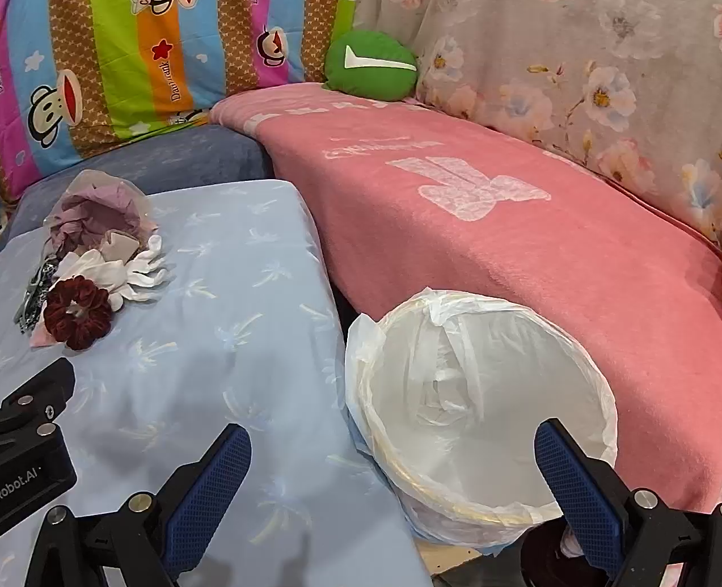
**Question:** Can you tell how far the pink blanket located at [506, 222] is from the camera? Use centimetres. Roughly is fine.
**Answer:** 46cm.

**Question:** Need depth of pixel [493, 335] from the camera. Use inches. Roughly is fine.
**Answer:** 15in.

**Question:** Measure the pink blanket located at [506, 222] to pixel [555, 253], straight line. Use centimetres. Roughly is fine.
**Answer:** 8cm.

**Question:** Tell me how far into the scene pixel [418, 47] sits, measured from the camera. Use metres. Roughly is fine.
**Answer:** 1.07m.

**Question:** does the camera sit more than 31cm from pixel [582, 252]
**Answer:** Yes.

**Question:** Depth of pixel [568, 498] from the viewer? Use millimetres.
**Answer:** 73mm.

